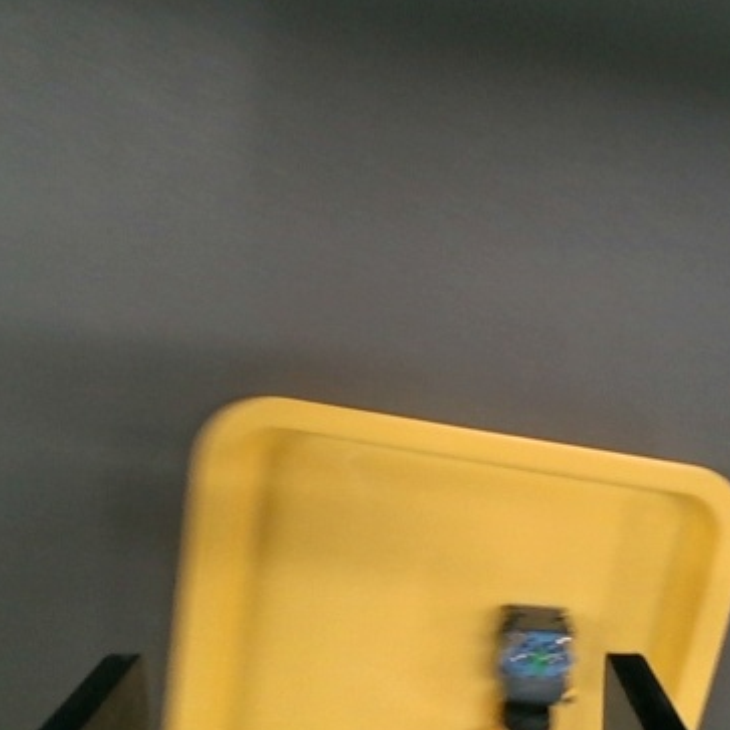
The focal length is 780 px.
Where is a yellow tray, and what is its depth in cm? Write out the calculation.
Position in the image: (358, 545)
Endpoints: (173, 637), (704, 699)
Apparent span = sqrt((704 - 173)**2 + (699 - 637)**2) = 535 px
Actual span ~ 26.7 cm
Depth = focal length * actual span / apparent span = 780 * 26.7 / 535 = 38.9 cm
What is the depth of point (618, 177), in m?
0.361
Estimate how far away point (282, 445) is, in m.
0.389
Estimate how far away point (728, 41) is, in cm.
34.7
